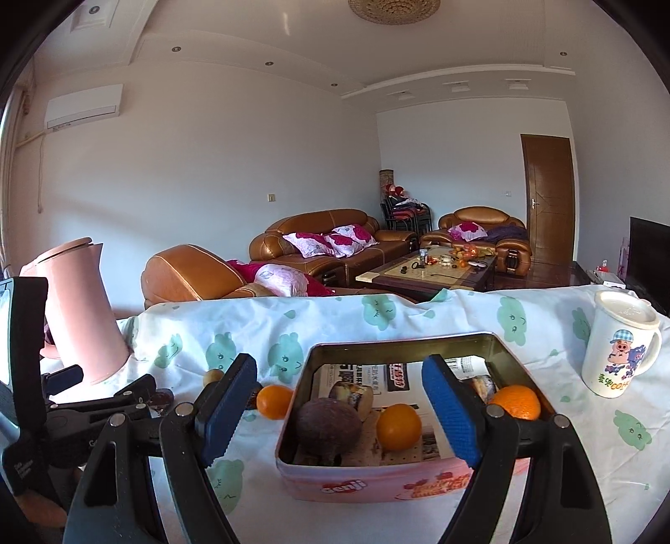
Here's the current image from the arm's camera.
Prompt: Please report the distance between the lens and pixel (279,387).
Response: Maybe 0.23m.

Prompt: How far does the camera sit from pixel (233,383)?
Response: The depth is 0.09m.

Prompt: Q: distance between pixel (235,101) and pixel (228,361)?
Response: Roughly 3.04m in a straight line.

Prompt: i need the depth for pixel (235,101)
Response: 2.16m from the camera.

